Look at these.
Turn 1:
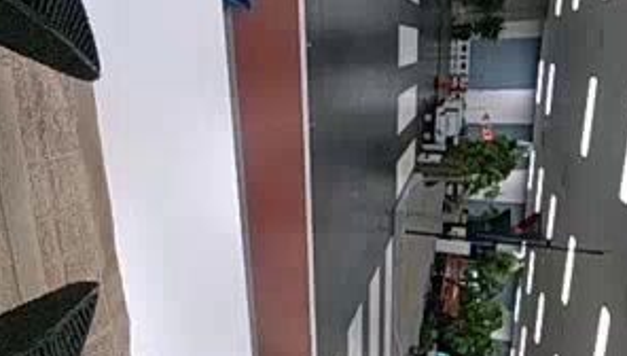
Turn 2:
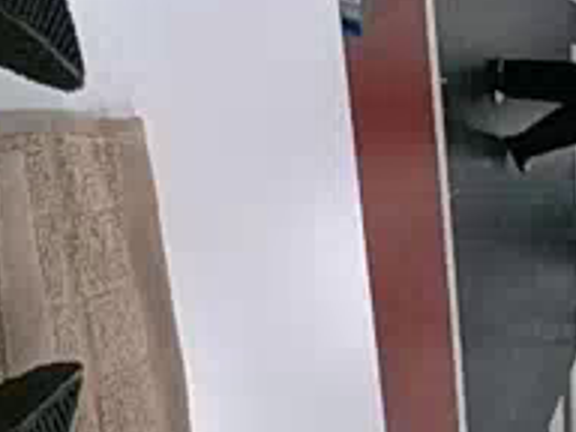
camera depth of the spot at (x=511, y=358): 3.88 metres
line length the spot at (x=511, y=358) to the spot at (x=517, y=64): 1.77 metres
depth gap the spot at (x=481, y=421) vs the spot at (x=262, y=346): 3.05 metres
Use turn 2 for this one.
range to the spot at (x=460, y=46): 3.15 metres
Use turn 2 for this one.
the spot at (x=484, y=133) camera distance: 3.45 metres
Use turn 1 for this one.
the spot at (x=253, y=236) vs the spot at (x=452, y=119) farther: the spot at (x=452, y=119)
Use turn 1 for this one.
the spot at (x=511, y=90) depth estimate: 13.83 metres
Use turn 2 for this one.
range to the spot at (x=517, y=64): 3.74 metres
